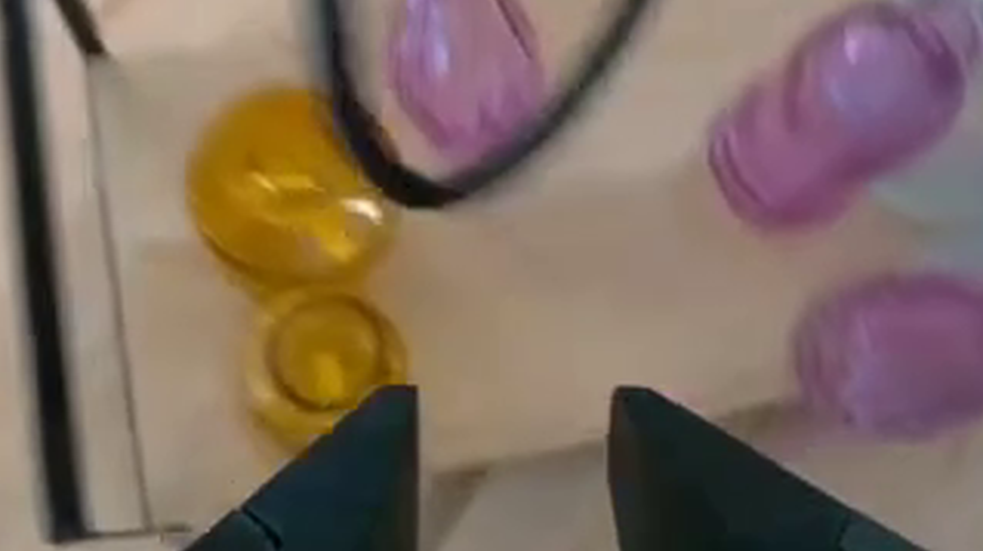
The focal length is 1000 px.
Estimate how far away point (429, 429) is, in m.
0.40
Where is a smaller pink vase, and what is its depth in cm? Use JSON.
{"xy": [858, 100], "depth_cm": 35.3}
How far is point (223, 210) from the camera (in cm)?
32.1
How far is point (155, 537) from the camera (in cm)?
41.6
